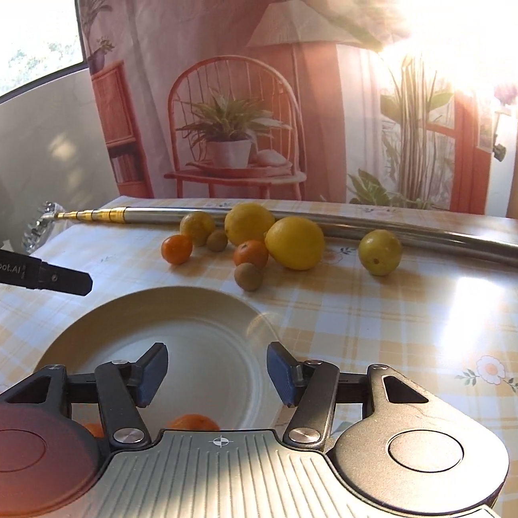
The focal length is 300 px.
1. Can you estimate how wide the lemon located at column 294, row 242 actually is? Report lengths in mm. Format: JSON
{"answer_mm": 61}
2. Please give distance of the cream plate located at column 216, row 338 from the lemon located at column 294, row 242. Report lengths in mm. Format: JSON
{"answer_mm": 123}
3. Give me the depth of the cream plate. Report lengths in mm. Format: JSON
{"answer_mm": 242}
